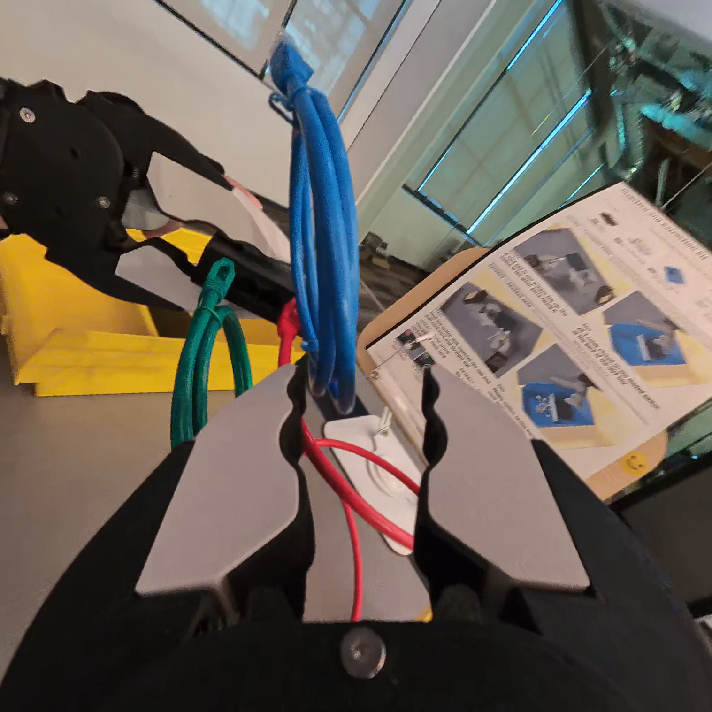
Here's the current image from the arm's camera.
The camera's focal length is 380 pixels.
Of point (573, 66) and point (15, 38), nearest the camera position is point (15, 38).
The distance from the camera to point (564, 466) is 8.1 cm.
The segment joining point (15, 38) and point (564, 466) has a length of 302.9 cm.
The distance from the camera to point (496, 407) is 10.2 cm.
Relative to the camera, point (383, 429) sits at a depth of 62.4 cm.
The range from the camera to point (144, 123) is 20.5 cm.
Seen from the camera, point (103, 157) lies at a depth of 20.4 cm.
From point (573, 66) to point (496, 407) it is 570.2 cm.
